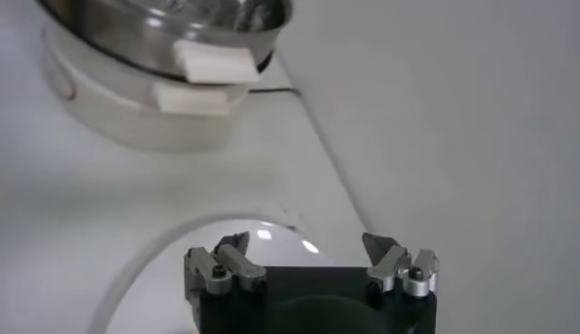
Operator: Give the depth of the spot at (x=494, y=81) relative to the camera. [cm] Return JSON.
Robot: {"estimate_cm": 36.7}
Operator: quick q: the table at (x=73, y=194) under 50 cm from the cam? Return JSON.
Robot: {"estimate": true}
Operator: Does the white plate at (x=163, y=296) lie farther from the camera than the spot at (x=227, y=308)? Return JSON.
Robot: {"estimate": true}
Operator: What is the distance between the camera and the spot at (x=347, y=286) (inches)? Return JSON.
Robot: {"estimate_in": 5.9}
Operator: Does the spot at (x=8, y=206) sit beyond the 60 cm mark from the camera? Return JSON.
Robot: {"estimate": false}
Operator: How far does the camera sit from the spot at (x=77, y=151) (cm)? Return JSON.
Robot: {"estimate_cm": 37.1}
